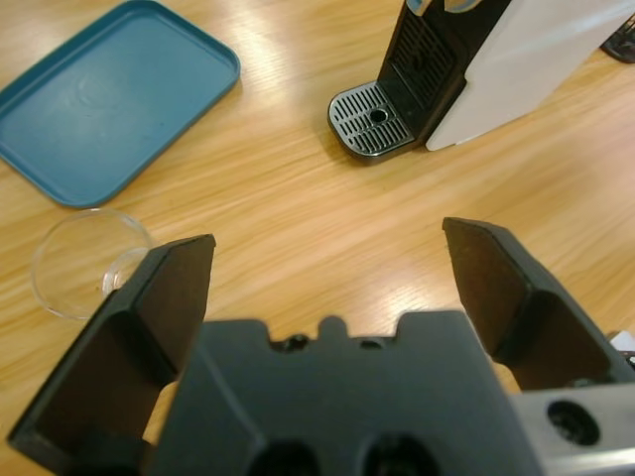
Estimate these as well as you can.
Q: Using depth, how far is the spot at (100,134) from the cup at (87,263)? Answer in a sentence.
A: Measured in 3D, the distance from the spot at (100,134) to the cup at (87,263) is 5.2 inches.
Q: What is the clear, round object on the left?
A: It is a transparent cup or bowl.
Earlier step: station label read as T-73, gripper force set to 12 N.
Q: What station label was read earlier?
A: The station label was T-73.
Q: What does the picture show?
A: A robot gripper is held over a light wooden table with a blue tray, a clear round container and a black and white machine with a drip grate.
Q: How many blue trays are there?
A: There is one blue tray.
